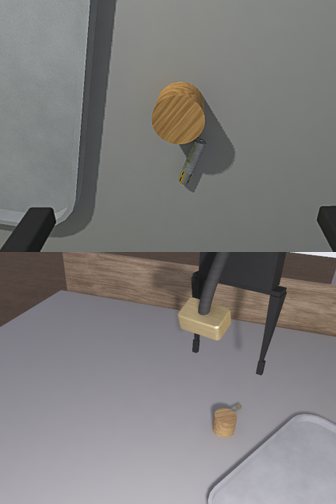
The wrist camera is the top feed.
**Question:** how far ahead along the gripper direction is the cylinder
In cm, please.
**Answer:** around 11 centimeters

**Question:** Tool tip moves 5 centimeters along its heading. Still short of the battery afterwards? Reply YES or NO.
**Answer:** YES

